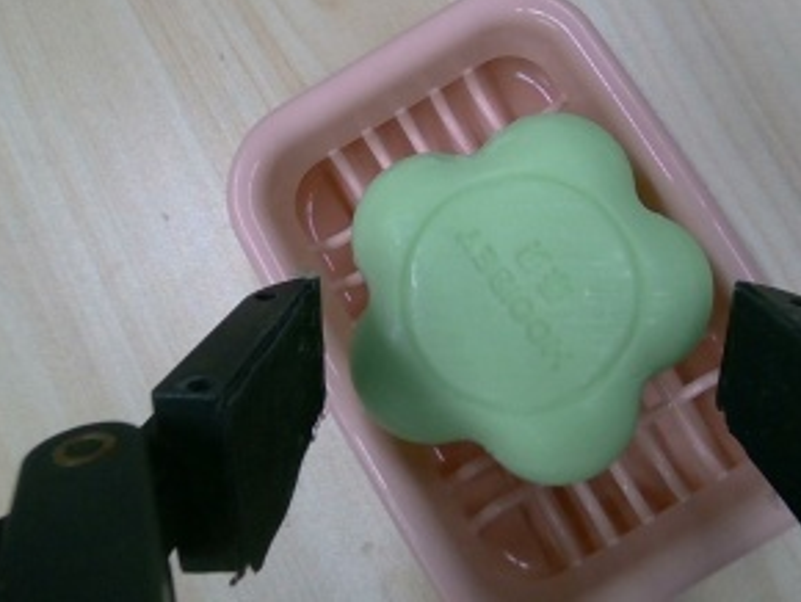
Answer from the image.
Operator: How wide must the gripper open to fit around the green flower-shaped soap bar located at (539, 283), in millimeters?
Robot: Side to side, the width of the green flower-shaped soap bar located at (539, 283) is about 55 millimeters.
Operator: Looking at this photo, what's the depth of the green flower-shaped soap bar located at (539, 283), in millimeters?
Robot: Relative to the camera, the green flower-shaped soap bar located at (539, 283) sits at a depth of 96 millimeters.
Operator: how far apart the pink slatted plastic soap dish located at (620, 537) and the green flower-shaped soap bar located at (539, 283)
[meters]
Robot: From the pink slatted plastic soap dish located at (620, 537) to the green flower-shaped soap bar located at (539, 283) it is 0.064 meters.
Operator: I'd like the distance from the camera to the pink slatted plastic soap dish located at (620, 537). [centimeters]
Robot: The z-distance from the camera to the pink slatted plastic soap dish located at (620, 537) is 12.4 centimeters.
